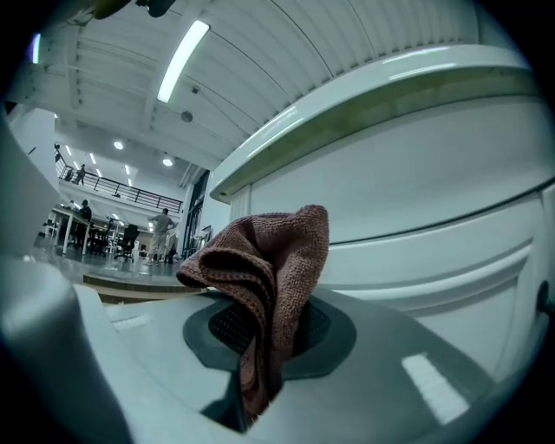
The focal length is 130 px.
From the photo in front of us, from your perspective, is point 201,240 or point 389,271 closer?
point 389,271

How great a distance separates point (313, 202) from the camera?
0.114 metres

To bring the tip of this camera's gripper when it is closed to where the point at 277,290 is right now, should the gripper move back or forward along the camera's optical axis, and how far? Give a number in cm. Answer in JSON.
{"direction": "back", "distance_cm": 2.4}

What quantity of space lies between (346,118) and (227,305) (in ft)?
0.547

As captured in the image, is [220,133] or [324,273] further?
[220,133]

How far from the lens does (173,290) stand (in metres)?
1.488

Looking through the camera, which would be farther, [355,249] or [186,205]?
[186,205]

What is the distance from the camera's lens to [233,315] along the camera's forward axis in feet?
0.230

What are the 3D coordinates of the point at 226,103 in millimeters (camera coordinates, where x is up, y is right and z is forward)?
(1849, -813, 1641)

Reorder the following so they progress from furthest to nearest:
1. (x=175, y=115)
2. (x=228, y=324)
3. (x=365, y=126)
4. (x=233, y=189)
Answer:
(x=175, y=115) → (x=233, y=189) → (x=365, y=126) → (x=228, y=324)

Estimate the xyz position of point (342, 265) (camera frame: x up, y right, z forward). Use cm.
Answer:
(-3.5, 4.8, 8.6)

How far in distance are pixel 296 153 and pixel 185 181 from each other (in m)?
7.358

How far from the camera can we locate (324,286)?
0.091 meters

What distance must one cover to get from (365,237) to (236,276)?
0.091m

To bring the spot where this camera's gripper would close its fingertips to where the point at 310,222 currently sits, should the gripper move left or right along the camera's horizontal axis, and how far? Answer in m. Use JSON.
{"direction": "right", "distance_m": 0.025}

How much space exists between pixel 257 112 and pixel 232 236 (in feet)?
8.353

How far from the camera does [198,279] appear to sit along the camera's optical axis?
0.072 meters

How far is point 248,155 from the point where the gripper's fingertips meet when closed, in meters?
0.137

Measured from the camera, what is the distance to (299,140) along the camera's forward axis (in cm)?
11.6

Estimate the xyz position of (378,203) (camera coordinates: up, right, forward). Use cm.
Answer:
(1.0, 7.2, 7.9)

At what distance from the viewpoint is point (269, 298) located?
0.266 feet

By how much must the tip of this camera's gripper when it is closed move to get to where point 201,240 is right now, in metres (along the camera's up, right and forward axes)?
(-0.523, -1.908, 2.930)

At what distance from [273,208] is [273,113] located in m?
2.496

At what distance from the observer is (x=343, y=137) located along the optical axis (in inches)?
4.15

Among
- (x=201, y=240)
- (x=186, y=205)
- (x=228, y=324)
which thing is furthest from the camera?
(x=186, y=205)

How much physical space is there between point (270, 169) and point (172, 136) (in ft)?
10.711

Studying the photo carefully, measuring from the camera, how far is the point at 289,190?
0.135m
